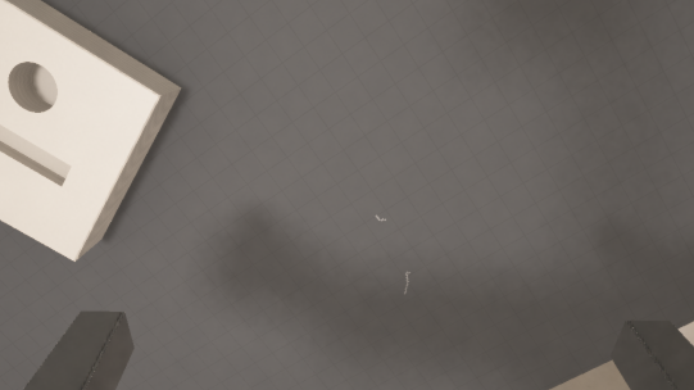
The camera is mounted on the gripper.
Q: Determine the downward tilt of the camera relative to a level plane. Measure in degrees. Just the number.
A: 70
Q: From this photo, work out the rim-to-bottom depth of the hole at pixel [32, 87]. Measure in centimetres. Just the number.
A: 1.2
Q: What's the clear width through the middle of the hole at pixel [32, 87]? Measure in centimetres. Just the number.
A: 1.6
